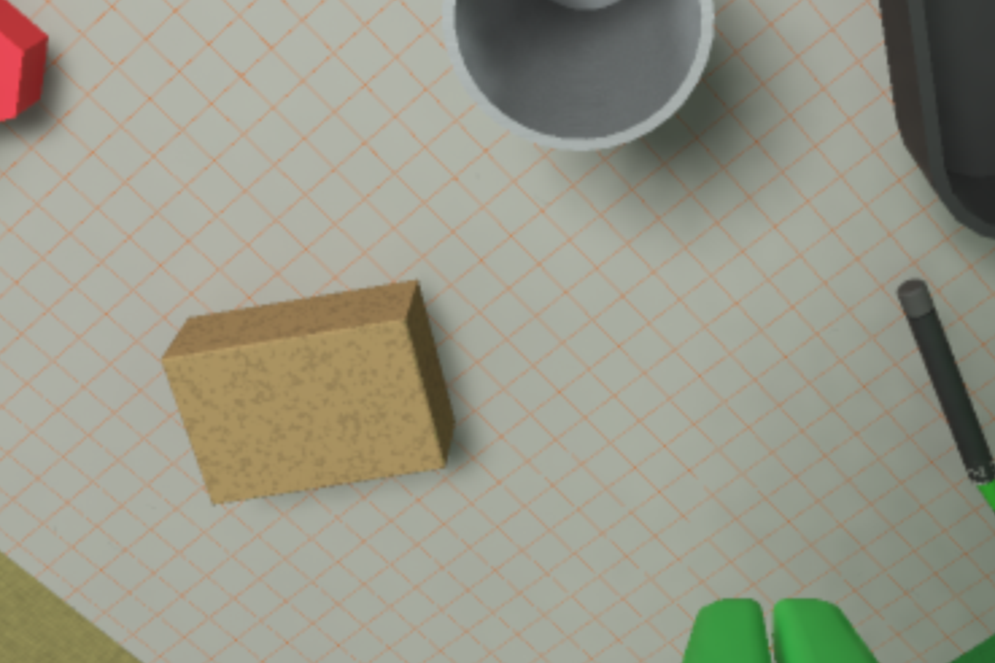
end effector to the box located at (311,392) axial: 30.5 cm
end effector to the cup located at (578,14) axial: 33.0 cm
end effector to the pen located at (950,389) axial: 33.0 cm
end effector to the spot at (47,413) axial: 33.7 cm
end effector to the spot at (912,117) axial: 30.7 cm
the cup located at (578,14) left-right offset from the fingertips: Left: 2.4 cm
